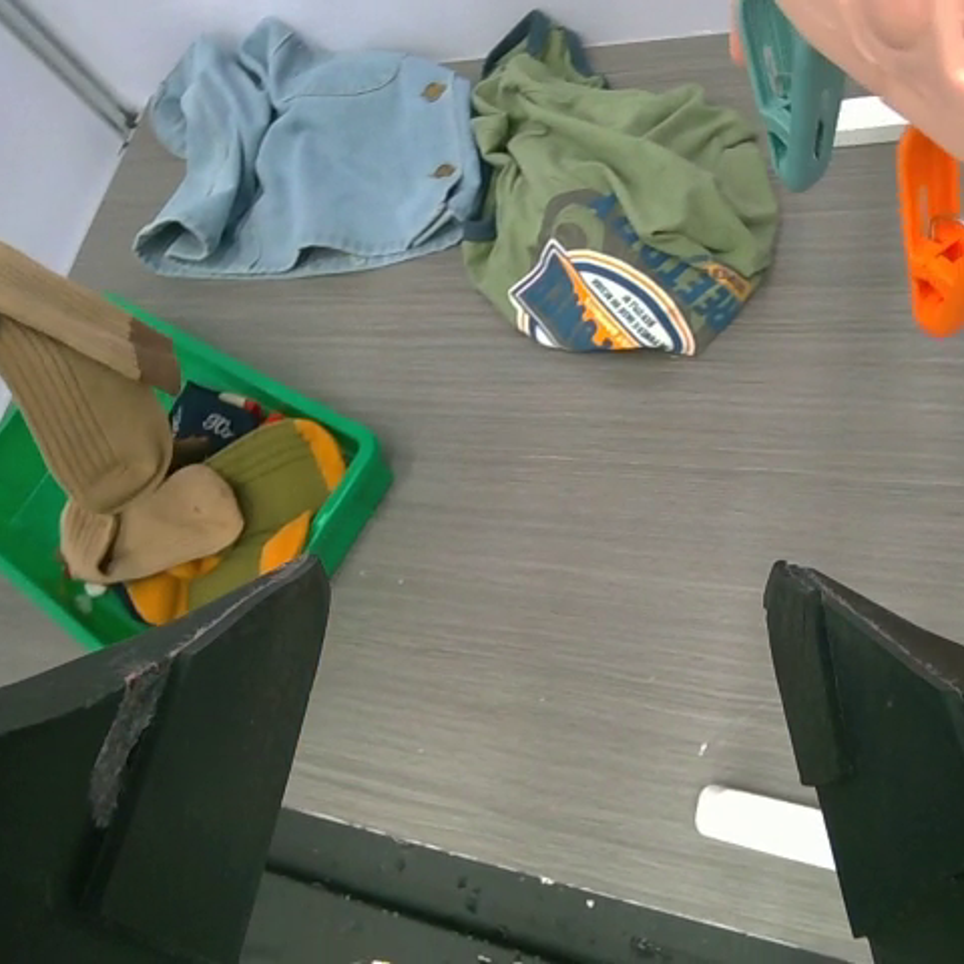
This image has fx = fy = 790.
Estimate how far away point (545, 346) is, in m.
0.63
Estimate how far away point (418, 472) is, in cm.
62.5
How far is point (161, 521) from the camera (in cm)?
58.2
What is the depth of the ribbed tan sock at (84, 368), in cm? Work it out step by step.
Actual span ~ 17.3 cm
Opposite edges: (0, 243), (159, 480)
Span in pixels = sqrt((159 - 0)**2 + (480 - 243)**2) = 285 px
Depth = focal length * actual span / span in pixels = 790 * 17.3 / 285 = 48.0 cm
